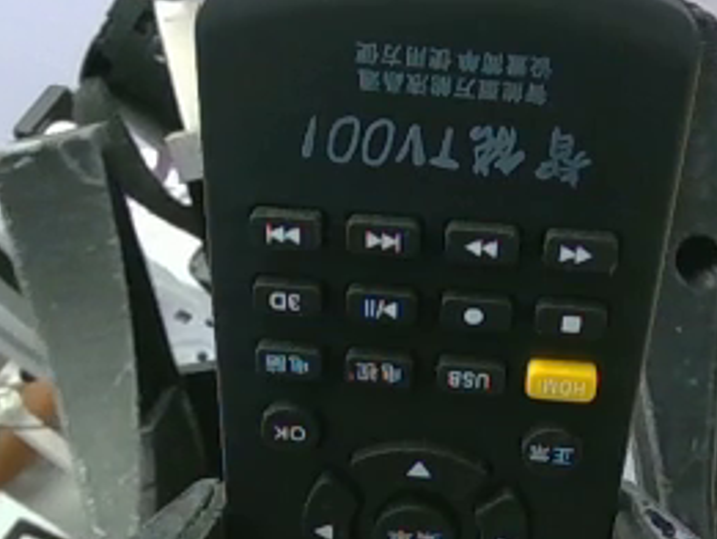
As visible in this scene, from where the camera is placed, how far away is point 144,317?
0.192m

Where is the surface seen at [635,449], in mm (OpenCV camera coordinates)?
(45, 29, 170)

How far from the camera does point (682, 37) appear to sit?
0.101 m

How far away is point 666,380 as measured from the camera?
170 mm

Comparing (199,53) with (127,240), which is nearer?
(199,53)

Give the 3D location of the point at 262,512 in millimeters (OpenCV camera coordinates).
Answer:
(-11, 28, 124)

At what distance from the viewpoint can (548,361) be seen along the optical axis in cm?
11.2

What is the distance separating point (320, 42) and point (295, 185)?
1.4cm

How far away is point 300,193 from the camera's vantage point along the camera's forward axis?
108 millimetres

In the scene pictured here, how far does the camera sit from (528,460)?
0.383 feet

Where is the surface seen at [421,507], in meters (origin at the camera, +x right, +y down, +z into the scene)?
(0.007, 0.027, 0.120)

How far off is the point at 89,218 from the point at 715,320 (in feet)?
0.356

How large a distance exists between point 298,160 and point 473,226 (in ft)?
0.060

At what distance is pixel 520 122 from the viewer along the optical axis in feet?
0.337

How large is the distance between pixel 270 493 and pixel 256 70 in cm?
4.8

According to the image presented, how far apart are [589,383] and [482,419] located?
0.012 meters

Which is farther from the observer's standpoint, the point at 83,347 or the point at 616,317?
the point at 83,347

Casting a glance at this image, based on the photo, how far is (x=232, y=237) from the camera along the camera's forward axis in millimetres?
112

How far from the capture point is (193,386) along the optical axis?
210 millimetres

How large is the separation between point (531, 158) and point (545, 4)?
0.56 inches
